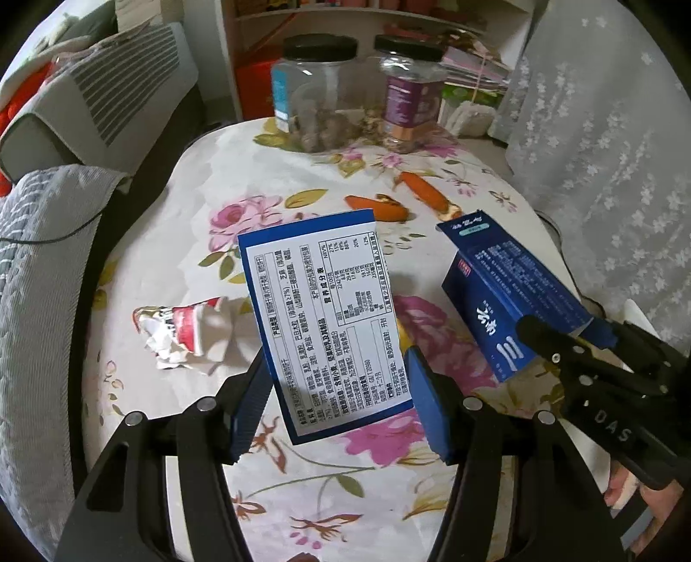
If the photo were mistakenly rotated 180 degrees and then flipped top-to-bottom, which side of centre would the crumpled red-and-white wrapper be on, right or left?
Right.
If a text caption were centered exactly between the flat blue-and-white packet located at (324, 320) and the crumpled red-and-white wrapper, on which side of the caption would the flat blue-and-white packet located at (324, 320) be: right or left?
Right.
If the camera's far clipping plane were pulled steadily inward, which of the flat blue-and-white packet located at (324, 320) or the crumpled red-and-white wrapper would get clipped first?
The crumpled red-and-white wrapper.
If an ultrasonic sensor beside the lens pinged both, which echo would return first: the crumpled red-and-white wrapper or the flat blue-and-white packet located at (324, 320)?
The flat blue-and-white packet.
